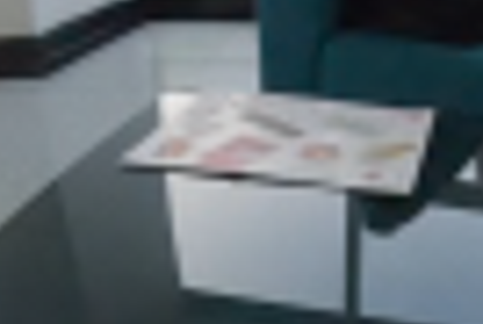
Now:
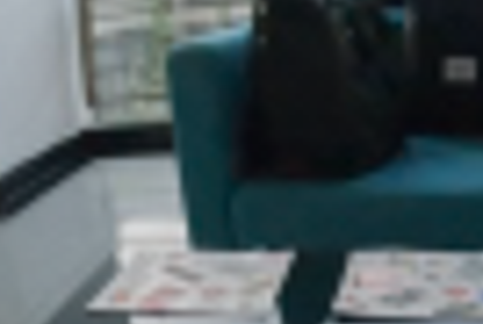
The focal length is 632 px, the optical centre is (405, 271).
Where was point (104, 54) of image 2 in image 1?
out of view
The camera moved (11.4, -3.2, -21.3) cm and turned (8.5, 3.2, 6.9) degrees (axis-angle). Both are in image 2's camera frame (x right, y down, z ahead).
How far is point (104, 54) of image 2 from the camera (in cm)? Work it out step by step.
In image 1: out of view, so can't triangulate
Depth ≈ 296.5 cm
